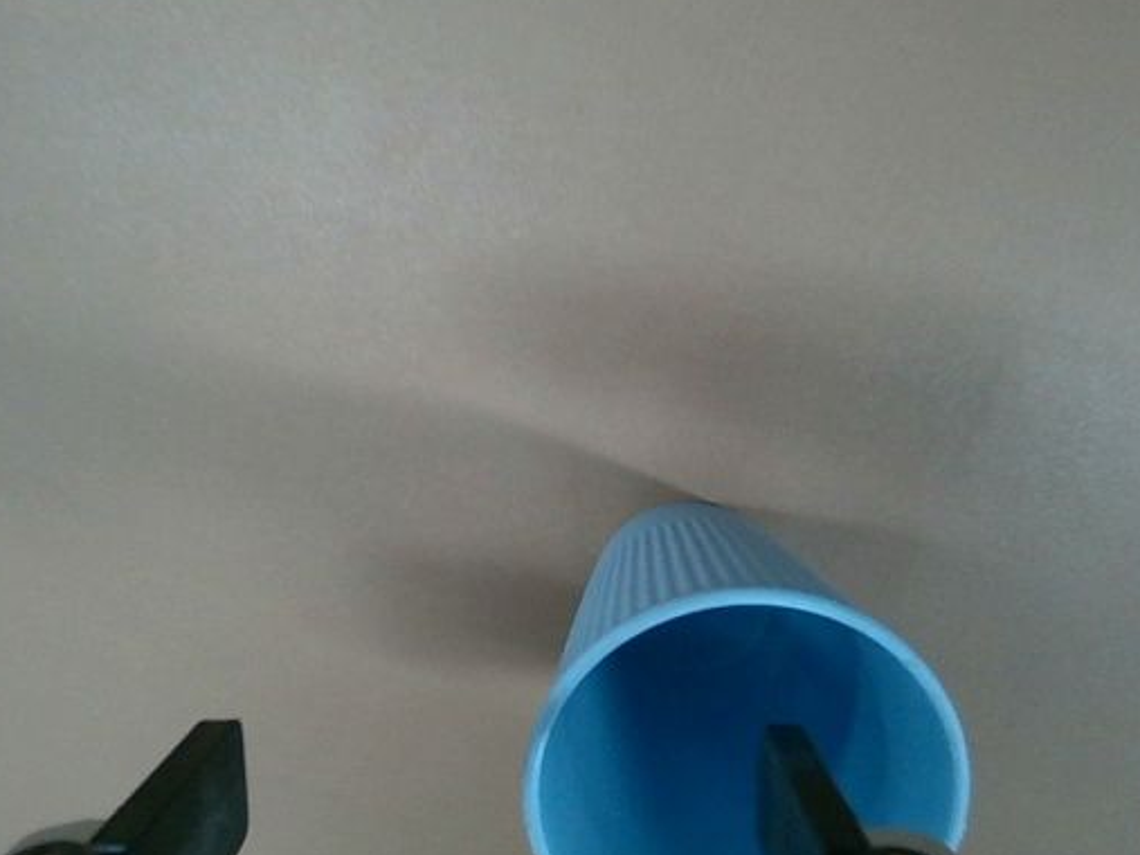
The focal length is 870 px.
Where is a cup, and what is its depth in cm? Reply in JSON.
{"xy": [707, 640], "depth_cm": 25.9}
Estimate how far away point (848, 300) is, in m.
0.242
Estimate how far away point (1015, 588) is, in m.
0.258
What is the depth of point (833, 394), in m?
0.248
